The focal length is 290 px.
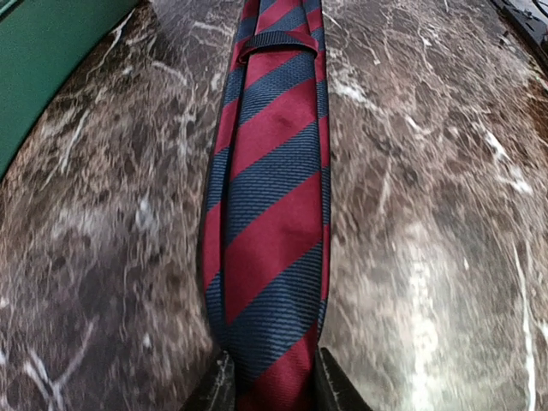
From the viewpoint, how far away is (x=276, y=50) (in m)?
0.15

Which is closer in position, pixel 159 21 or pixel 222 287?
pixel 222 287

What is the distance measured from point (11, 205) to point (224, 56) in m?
0.17

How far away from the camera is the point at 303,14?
0.17 m

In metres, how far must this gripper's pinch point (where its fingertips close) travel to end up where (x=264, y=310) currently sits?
0.02

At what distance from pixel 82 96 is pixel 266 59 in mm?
132

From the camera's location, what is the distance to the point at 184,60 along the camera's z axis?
173 mm

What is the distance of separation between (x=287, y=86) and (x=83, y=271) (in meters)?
0.13

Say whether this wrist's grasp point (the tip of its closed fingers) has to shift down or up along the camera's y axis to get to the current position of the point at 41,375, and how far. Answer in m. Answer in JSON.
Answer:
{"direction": "down", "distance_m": 0.026}

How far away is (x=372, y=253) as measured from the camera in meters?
0.11

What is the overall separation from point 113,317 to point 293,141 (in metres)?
0.11

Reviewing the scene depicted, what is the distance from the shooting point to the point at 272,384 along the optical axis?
83 mm

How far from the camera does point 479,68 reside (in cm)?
15.9

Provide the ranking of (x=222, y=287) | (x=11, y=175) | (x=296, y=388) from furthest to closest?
(x=11, y=175) → (x=222, y=287) → (x=296, y=388)

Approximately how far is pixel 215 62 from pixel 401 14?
6.31 inches

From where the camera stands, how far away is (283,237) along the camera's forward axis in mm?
105

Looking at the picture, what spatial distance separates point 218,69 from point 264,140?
0.07m

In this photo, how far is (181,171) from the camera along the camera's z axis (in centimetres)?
13.4

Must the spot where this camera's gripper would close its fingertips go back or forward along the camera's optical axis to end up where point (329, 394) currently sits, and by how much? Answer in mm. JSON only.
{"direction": "back", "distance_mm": 28}

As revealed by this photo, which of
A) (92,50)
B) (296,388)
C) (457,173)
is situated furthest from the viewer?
(92,50)

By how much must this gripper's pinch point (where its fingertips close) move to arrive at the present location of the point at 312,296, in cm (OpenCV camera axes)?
(1.3, -2.3, 0.5)

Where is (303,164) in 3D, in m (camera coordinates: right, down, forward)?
(0.015, -0.017, 0.118)

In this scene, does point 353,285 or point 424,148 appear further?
point 424,148

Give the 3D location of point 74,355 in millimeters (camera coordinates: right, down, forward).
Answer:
(-85, 66, 99)

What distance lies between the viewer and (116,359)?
0.324 ft

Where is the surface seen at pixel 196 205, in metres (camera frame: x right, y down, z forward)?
(-0.031, 0.000, 0.126)

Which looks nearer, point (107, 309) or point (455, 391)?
point (455, 391)
